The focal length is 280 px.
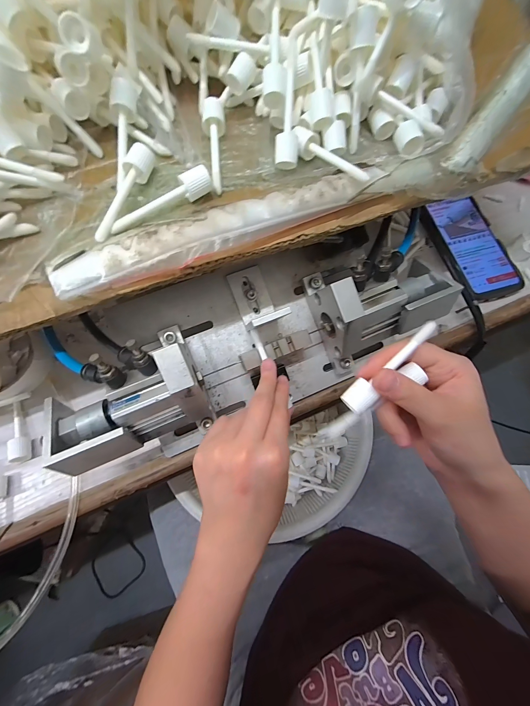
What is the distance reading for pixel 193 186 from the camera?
20.4 centimetres

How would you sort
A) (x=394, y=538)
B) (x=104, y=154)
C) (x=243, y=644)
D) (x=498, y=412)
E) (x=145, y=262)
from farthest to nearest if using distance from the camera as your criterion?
1. (x=498, y=412)
2. (x=394, y=538)
3. (x=243, y=644)
4. (x=104, y=154)
5. (x=145, y=262)

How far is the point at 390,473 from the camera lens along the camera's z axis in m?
0.425

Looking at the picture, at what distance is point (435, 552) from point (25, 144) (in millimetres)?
606

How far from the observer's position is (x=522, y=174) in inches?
9.83

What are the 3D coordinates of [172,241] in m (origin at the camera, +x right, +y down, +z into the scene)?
(-0.065, -0.078, 0.195)

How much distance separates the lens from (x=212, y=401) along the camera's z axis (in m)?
0.288

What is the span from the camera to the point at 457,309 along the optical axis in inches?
14.13

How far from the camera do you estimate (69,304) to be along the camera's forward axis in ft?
0.637

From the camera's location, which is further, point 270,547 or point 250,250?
point 270,547

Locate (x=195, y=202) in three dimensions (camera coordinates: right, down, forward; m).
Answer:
(-0.055, -0.118, 0.218)

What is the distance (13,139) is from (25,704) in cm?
92.2

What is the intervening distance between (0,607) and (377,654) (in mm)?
1145

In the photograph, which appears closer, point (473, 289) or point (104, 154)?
point (104, 154)

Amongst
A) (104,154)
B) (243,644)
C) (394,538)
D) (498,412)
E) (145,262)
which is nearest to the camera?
(145,262)

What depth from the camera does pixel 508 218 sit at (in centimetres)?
41.0

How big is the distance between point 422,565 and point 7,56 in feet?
1.982

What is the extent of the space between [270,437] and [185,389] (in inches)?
3.02

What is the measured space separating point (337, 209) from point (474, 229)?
30.3cm

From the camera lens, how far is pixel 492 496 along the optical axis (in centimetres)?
20.5

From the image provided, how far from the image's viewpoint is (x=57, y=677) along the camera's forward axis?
543 mm

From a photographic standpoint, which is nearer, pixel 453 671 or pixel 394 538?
pixel 453 671

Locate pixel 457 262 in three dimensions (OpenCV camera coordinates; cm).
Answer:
(25.6, -12.0, 37.1)
